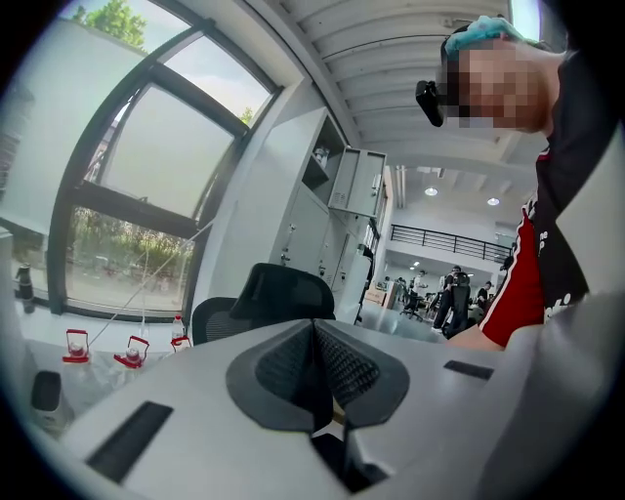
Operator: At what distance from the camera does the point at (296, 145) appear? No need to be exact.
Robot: ~0.60 meters
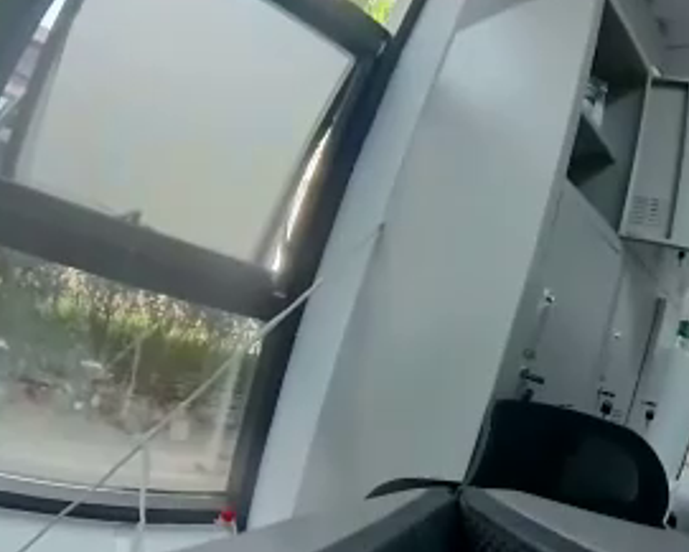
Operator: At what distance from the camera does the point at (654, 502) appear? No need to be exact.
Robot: ~0.39 meters
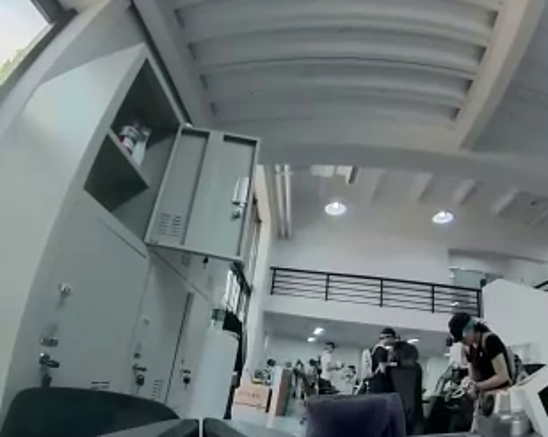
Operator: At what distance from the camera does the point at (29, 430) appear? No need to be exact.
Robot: ~0.19 meters
